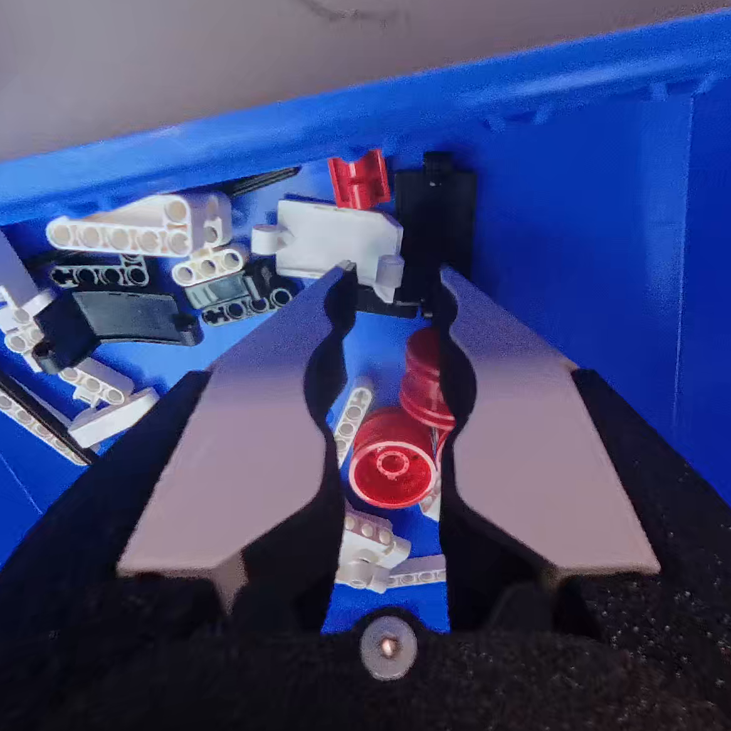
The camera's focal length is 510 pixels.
Query: Depth of the point at column 412, row 475 from the viewer?
Result: 7.3 in
Query: Depth of the point at column 629, row 128 from the viewer?
Result: 5.2 in
Query: Depth of the point at column 171, row 304 from the viewer?
Result: 6.5 in
Query: Depth of the point at column 76, row 51 from the viewer?
Result: 5.5 in
Query: Depth of the point at column 692, row 362 from the viewer?
Result: 6.3 in
Query: Depth of the point at column 177, row 198 from the viewer?
Result: 5.0 in
